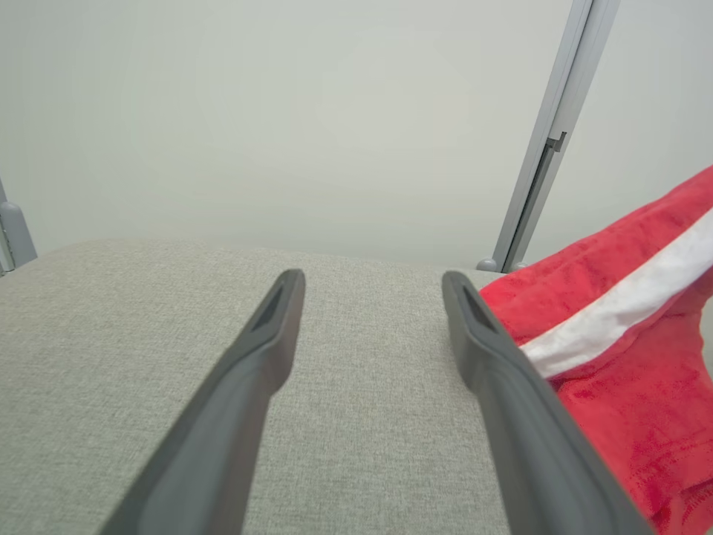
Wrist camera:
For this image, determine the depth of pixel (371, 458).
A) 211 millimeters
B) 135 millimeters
A

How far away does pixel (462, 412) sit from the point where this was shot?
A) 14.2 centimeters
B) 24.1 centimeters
B

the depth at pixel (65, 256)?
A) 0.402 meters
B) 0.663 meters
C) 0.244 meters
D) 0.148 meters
A

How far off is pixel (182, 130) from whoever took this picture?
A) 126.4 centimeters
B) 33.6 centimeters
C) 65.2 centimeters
C

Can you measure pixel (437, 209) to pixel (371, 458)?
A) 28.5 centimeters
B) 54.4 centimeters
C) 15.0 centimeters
B

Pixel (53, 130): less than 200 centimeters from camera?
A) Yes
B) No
A

